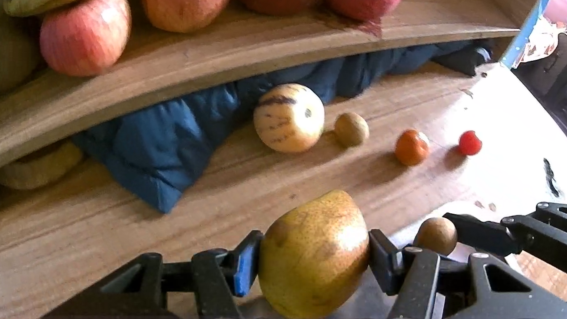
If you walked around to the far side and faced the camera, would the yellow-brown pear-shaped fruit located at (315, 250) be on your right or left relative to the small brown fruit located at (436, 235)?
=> right
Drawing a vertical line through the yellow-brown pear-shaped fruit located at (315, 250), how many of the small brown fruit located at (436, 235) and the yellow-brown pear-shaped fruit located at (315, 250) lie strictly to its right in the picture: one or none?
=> one
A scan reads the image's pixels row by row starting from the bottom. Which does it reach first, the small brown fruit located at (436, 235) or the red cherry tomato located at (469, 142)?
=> the small brown fruit
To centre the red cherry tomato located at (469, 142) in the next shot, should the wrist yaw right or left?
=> right
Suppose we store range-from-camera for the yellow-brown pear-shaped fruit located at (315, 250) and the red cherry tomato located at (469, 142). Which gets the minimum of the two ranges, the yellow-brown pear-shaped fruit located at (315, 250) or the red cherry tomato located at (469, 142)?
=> the yellow-brown pear-shaped fruit
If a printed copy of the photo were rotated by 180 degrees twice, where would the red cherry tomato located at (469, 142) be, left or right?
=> right
